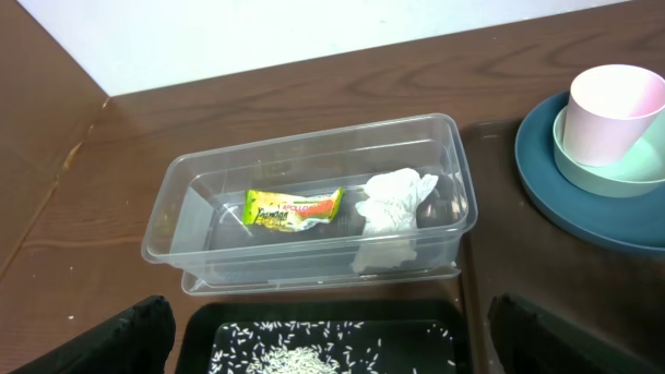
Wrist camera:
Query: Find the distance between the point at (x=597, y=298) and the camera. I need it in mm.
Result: 320 millimetres
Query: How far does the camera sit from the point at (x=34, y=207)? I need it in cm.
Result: 58.0 centimetres
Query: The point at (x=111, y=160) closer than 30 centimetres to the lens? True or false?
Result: false
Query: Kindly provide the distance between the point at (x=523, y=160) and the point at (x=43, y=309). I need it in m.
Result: 0.629 metres
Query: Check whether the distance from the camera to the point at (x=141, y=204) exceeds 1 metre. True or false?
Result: false
